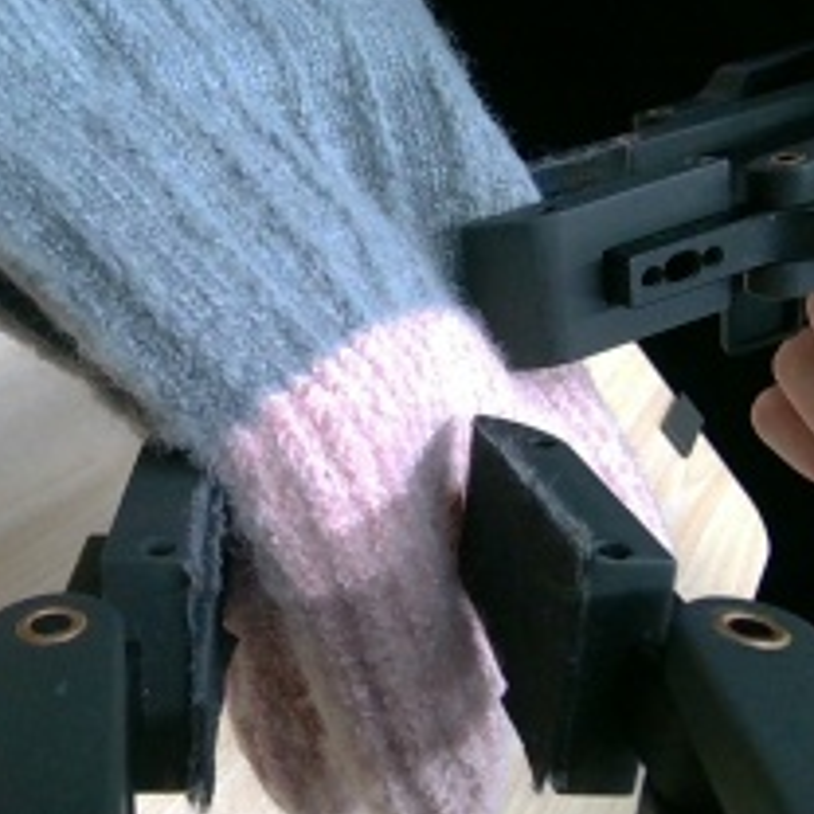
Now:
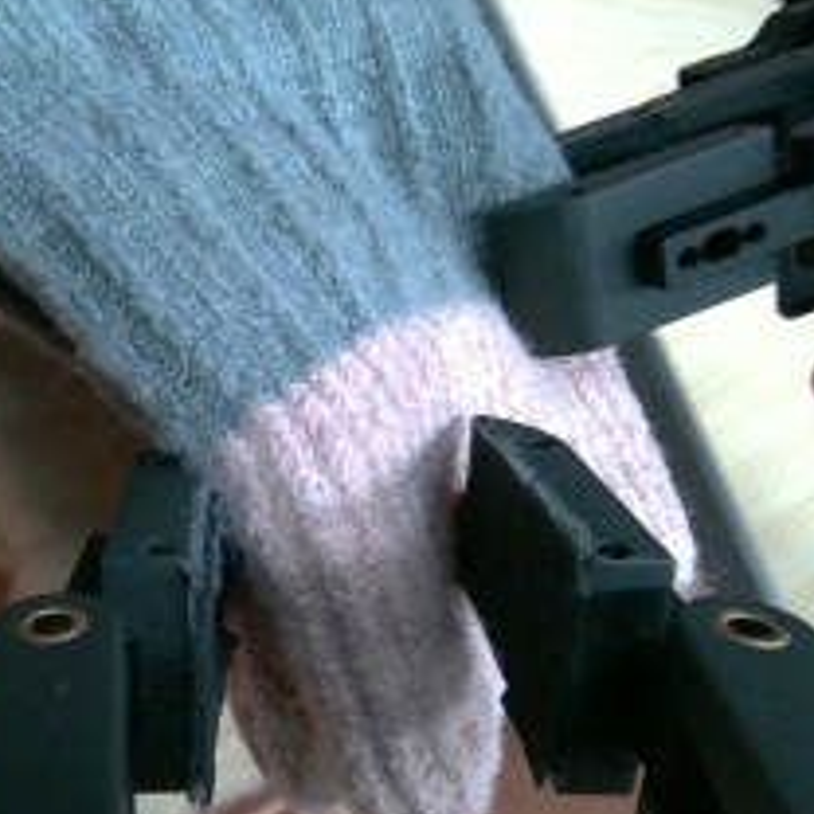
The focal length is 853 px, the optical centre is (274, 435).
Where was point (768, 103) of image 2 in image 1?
moved
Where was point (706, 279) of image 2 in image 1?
moved
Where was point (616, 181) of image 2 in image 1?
moved
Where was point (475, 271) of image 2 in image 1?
moved
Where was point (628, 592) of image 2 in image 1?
on the gripper
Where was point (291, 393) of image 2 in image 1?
moved
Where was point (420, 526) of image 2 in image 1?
moved
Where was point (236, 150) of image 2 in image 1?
moved
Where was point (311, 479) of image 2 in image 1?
moved
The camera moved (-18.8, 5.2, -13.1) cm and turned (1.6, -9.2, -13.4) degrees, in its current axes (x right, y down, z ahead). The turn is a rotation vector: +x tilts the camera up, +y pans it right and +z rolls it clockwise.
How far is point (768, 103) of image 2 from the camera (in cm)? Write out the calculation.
Same point in image 1: it moved, so can't triangulate
Depth: about 14.9 cm
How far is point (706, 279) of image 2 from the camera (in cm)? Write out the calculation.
Same point in image 1: it moved, so can't triangulate
Depth: about 12.4 cm
